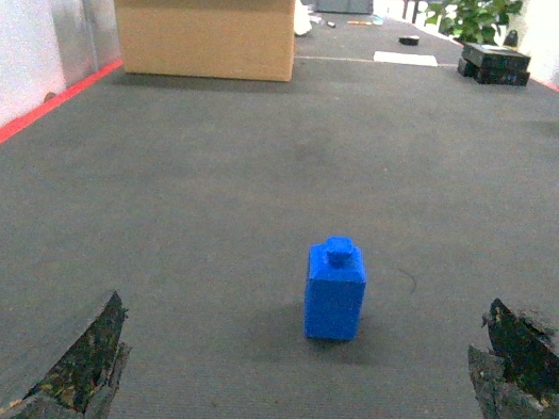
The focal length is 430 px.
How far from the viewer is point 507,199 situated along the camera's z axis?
629 millimetres

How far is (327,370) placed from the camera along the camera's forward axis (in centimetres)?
35.0

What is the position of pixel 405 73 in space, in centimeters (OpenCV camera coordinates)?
(38.6, -42.0, 133.4)

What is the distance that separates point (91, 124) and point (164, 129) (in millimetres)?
150

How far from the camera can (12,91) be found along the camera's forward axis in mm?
836

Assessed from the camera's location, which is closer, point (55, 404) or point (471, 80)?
point (55, 404)

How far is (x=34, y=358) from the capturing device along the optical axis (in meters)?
0.074

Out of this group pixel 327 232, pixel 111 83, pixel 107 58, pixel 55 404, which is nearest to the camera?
pixel 55 404

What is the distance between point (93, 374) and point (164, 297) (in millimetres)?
345

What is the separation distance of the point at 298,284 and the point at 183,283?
11.7 centimetres

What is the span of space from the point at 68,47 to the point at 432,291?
3.344 feet

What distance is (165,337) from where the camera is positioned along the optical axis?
373 mm

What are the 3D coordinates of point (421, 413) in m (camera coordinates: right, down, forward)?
(0.107, 0.154, 0.323)

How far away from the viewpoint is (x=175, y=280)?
43.8 centimetres

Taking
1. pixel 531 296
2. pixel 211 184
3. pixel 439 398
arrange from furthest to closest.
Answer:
pixel 211 184
pixel 531 296
pixel 439 398

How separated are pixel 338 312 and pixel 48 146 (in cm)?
61.1

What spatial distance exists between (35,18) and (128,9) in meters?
0.247

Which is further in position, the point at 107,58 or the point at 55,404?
the point at 107,58

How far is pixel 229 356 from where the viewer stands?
358 mm

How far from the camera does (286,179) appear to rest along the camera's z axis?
654mm

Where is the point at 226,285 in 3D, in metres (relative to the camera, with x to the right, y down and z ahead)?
(-0.054, 0.077, 0.434)

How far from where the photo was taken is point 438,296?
0.433 meters

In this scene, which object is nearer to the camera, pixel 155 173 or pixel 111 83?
pixel 155 173
